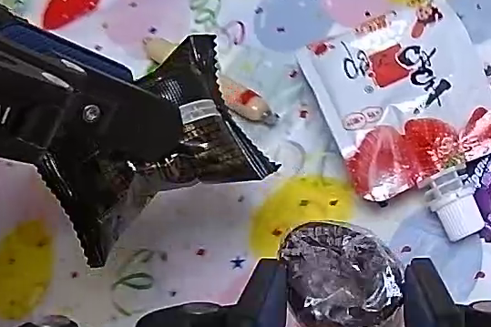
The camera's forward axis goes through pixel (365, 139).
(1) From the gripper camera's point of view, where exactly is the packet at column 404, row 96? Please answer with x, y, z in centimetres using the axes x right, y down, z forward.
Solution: (2.4, -0.7, 27.3)
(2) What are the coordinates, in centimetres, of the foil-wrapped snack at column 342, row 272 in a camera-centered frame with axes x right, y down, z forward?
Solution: (0.0, 3.5, 14.8)
